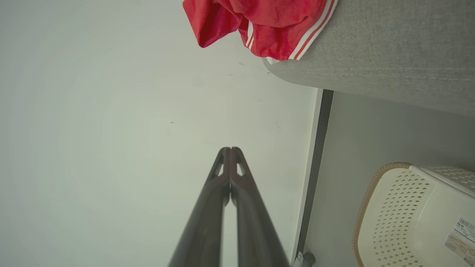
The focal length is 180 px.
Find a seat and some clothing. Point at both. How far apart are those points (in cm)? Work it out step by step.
Seat: pixel (389, 48), depth ~ 13.4 cm
Clothing: pixel (259, 22), depth ~ 20.4 cm
Gap in the image plane ~ 11.2 cm
Depth gap = 20.4 - 13.4 = 7.0 cm
Total distance = sqrt(gap in the image plane**2 + depth gap**2) = sqrt(11.2**2 + 7.0**2) = 13.2 cm
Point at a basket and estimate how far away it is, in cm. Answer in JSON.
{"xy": [415, 218], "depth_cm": 40.7}
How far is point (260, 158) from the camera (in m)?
0.74
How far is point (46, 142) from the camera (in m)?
0.59
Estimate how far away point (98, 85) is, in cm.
55.3
